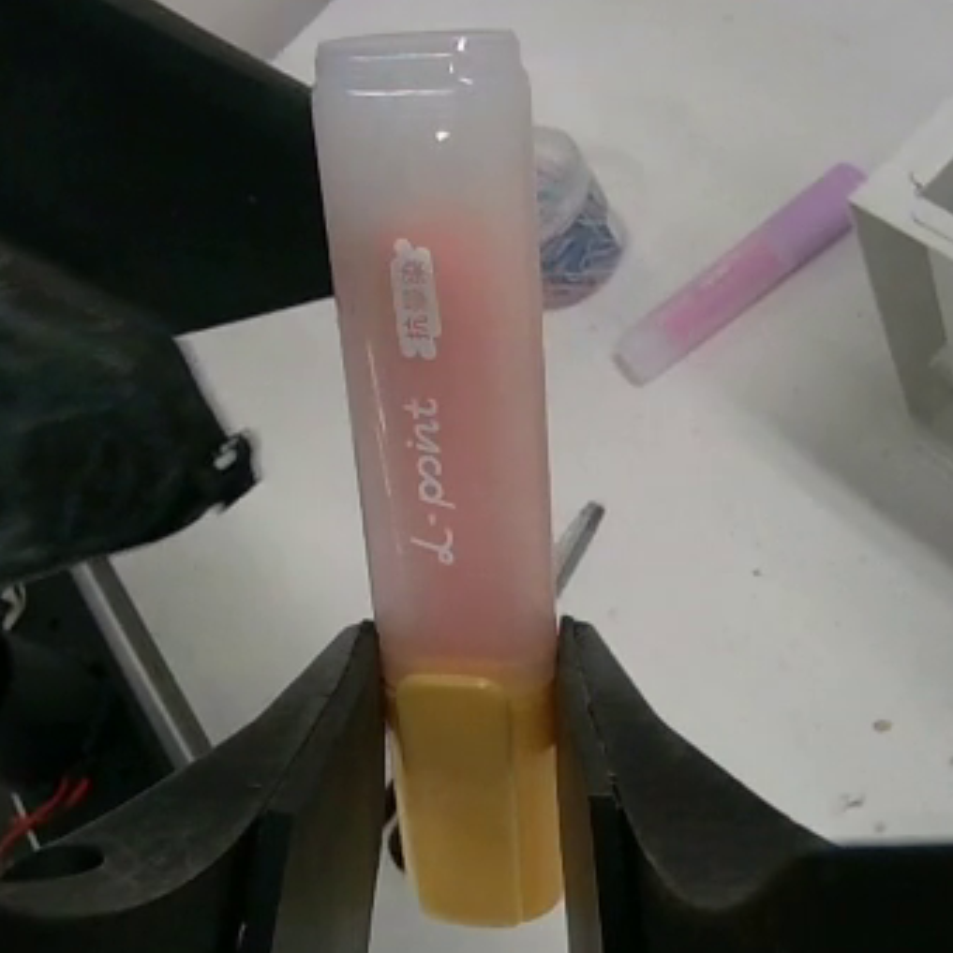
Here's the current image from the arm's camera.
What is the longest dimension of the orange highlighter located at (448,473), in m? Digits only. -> 0.110
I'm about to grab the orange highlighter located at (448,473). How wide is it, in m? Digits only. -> 0.022
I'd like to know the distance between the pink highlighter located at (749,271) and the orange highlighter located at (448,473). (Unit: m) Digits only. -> 0.340
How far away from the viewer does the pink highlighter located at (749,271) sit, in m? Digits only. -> 0.440
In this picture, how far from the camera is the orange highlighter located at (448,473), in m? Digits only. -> 0.127
